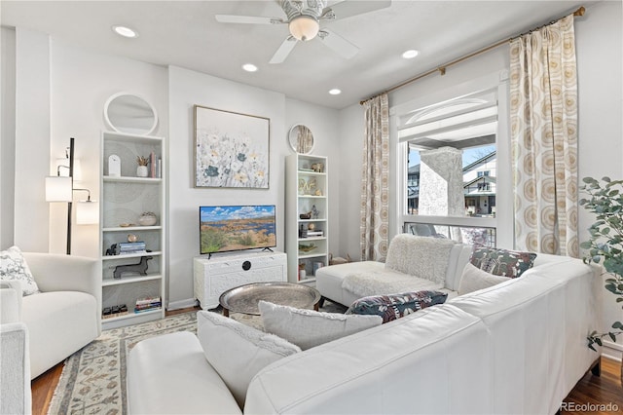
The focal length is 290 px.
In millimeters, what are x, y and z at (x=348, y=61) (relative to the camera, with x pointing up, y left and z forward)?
(1590, -399, 3188)

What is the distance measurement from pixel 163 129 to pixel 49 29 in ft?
3.94

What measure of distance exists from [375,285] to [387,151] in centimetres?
202

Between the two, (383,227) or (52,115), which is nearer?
(52,115)

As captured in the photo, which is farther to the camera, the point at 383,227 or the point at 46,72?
the point at 383,227

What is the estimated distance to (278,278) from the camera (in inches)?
141

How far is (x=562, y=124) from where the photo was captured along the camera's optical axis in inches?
93.9

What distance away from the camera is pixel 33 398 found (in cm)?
175

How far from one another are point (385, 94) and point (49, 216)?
4.00 metres

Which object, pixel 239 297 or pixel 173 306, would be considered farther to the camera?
pixel 173 306

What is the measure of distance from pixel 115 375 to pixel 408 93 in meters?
4.04

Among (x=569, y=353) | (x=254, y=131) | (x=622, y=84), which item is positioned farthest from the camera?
(x=254, y=131)

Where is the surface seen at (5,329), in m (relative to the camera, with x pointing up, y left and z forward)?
(-0.43, 1.07, 1.01)

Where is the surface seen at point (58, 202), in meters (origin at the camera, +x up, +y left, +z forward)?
(0.05, 2.39, 2.76)

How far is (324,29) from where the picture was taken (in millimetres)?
2137

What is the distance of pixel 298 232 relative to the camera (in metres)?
4.08

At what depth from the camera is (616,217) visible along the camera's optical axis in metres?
1.78

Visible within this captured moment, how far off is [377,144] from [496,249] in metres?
2.25

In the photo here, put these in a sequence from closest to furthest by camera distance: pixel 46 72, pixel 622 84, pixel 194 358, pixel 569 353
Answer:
pixel 194 358
pixel 569 353
pixel 622 84
pixel 46 72

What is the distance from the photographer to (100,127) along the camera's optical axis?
3.04 metres

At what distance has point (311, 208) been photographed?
4.47 meters

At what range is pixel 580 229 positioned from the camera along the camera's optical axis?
2338mm

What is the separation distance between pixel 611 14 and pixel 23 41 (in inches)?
193
